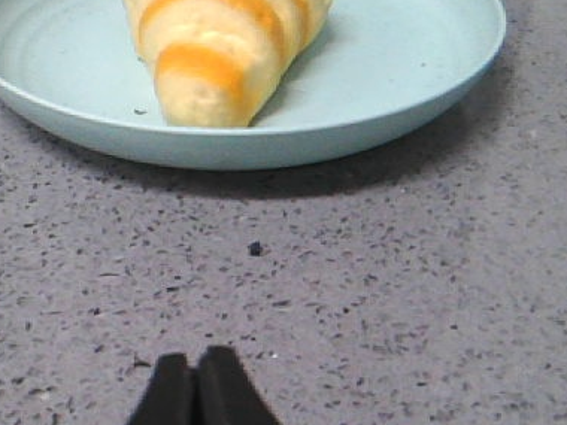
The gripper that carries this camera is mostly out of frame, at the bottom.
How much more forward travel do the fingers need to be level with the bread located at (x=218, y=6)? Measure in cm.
15.8 cm

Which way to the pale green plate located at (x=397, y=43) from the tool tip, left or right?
right

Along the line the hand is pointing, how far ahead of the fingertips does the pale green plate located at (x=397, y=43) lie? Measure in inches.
8.0 in

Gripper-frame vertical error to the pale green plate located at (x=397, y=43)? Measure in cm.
up 2.8 cm

